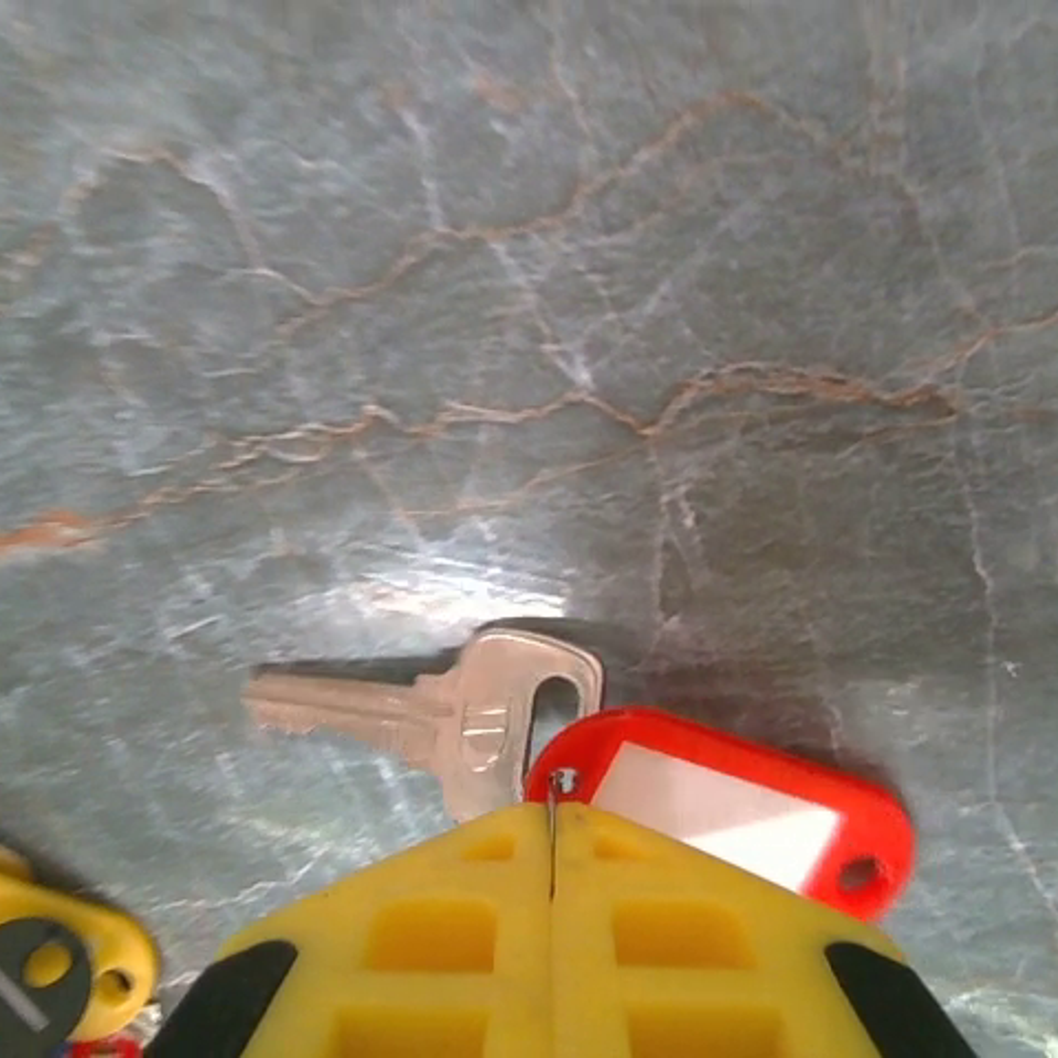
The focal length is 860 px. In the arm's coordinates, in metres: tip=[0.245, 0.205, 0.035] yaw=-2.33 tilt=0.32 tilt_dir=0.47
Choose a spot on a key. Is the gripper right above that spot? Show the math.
Key: at (435, 717)
Where the gripper would land: (595, 769)
Gap right in the picture ~ -0.022 m
Gap up in the picture ~ 0.003 m
Picture right, in the arm's axes = (cos(yaw), sin(yaw)) = (cos(-2.33), sin(-2.33)) = (-0.688, -0.725)
Picture up, in the arm's axes = (-sin(yaw), cos(yaw)) = (0.725, -0.688)
Move = gap right * picture right + gap up * picture up = -0.022 * (-0.688, -0.725) + 0.003 * (0.725, -0.688) = (0.017, 0.014) m
Goal = tip + move = (0.245, 0.205) + (0.017, 0.014) = (0.262, 0.219) m
Distance to move = sqrt(0.017**2 + 0.014**2) = 0.022 m
Lined up (within 0.02 m)? 0.022 >= 0.02, so no
